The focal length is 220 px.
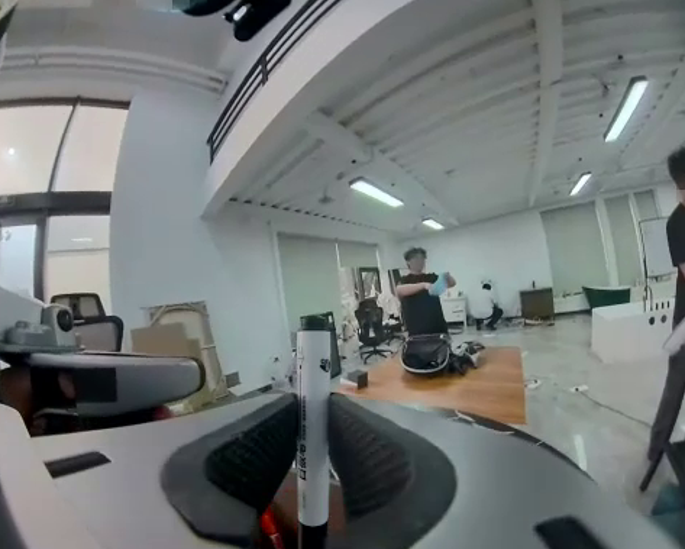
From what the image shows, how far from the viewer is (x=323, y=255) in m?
4.18

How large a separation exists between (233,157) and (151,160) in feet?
4.42

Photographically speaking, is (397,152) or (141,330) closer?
(141,330)

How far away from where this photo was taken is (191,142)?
2322 mm

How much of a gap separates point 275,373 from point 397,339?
2.87 meters

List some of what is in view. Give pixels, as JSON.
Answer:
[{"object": "white marker", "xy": [312, 399]}]

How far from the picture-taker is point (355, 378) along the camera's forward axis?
4.021 feet

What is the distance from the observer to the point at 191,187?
233.1cm

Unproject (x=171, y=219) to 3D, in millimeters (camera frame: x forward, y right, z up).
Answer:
(2122, -2034, 692)

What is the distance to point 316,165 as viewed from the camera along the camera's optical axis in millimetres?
2449

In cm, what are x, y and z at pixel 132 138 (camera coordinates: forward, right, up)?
(171.4, -251.6, 174.8)

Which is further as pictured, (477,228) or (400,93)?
(477,228)

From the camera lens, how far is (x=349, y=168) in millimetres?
2633

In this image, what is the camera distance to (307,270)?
12.591 feet

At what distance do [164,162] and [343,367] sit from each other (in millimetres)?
4022

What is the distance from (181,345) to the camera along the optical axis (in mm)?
1943

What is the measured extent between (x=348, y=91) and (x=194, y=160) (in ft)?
7.30

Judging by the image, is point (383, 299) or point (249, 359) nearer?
point (249, 359)
